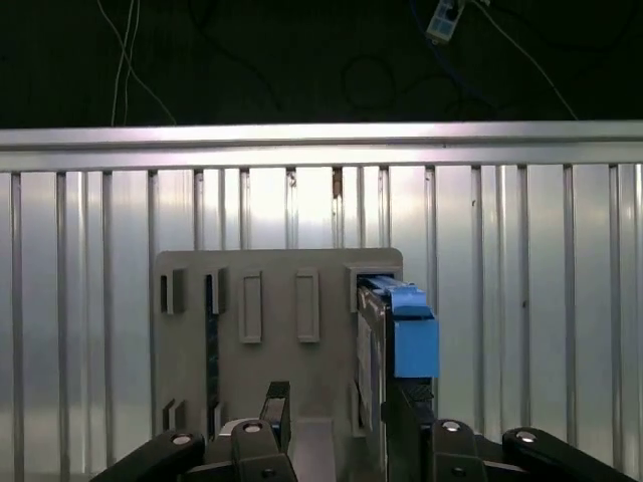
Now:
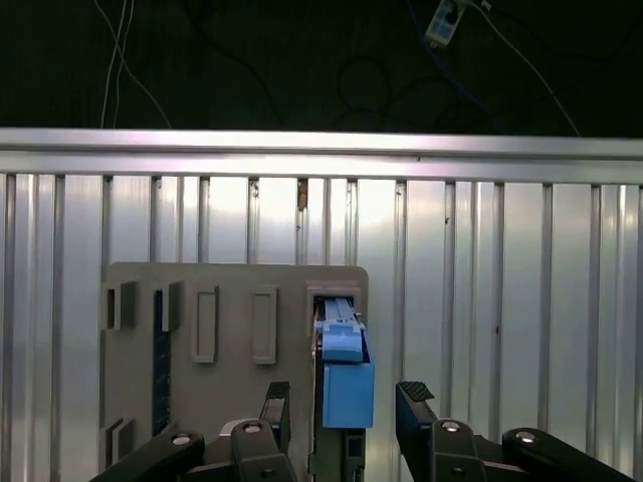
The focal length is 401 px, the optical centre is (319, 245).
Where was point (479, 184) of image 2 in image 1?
[503, 167]
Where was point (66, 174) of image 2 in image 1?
[113, 170]
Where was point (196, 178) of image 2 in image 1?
[236, 170]
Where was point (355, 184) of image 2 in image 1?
[386, 171]
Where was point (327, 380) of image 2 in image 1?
[397, 334]
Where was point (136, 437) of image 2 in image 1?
[188, 417]
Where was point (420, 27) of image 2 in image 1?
[421, 25]
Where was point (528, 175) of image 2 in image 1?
[549, 157]
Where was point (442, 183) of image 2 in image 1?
[468, 167]
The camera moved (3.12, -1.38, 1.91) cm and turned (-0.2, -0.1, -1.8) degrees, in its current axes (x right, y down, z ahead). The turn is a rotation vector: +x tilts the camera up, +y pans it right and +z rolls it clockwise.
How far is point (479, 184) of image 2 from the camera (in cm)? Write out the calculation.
In image 1: (503, 167)
Lens distortion: small
Corrected for the turn = (503, 167) rotated by (0.2, 0.1, 1.8) degrees = (506, 171)
Disparity in x = 506 - 479 = 27 px
Pixels from centre = 506 - 319 = 187 px
Depth = (focal length * move right - pixels from centre * move ahead) / disparity = (401 * 3.12 - 187 * 1.91) / 27 = (1251.12 - 357.17) / 27 = 893.95 / 27 = 33.1 cm
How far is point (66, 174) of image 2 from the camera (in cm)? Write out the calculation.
In image 1: (113, 170)
Lens distortion: small
Corrected for the turn = (113, 170) rotated by (0.2, 0.1, 1.8) degrees = (116, 162)
Disparity in x = 116 - 66 = 50 px
Pixels from centre = 116 - 319 = -203 px
Depth = (focal length * move right - pixels from centre * move ahead) / disparity = (401 * 3.12 - (-203) * 1.91) / 50 = (1251.12 - (-387.73)) / 50 = 1638.85 / 50 = 32.8 cm
